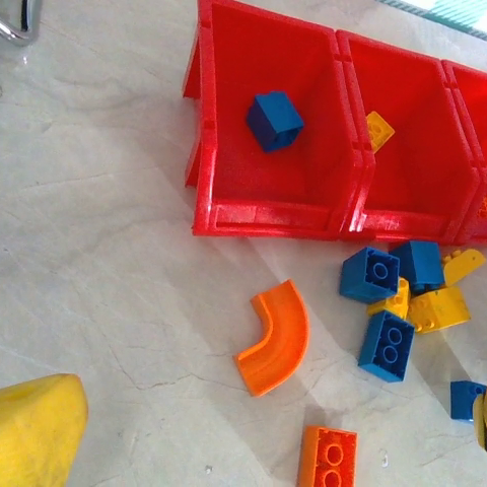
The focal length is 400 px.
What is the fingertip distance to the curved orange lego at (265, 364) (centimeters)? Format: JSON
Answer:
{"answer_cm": 19.8}
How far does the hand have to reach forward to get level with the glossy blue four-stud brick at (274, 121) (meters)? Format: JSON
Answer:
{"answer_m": 0.285}
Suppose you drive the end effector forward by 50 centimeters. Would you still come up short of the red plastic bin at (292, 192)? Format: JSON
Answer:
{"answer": false}
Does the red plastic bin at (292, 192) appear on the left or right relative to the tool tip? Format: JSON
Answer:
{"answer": "right"}
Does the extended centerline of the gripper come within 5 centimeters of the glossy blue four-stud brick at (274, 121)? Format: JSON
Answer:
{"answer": true}
